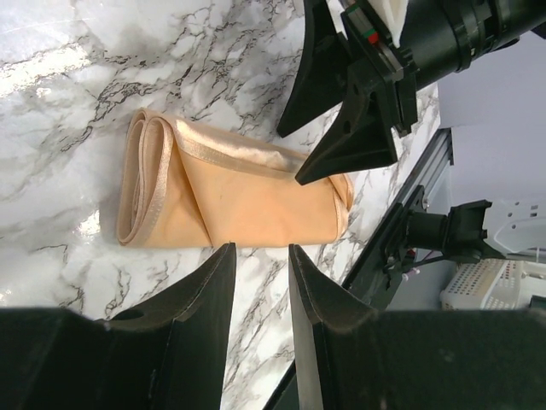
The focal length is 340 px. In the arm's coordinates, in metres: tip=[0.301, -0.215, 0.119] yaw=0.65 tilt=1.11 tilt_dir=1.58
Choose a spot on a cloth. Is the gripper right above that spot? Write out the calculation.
Cloth: at (203, 185)
Where the gripper would land: (160, 234)
Offset right in the image ≈ 0.027 m
Offset up in the image ≈ 0.029 m
Image right, in the arm's axes = (cos(yaw), sin(yaw)) = (cos(0.65), sin(0.65)) = (0.796, 0.605)
Image up, in the arm's axes = (-sin(yaw), cos(yaw)) = (-0.605, 0.796)
Move = offset right × image right + offset up × image up = 0.027 × (0.796, 0.605) + 0.029 × (-0.605, 0.796) = (0.004, 0.039) m
New position = tip + move = (0.301, -0.215) + (0.004, 0.039) = (0.305, -0.176) m
Distance to move = √(0.004² + 0.039²) = 0.039 m
Lined up (within 0.02 m)? 0.039 ≥ 0.02, so no
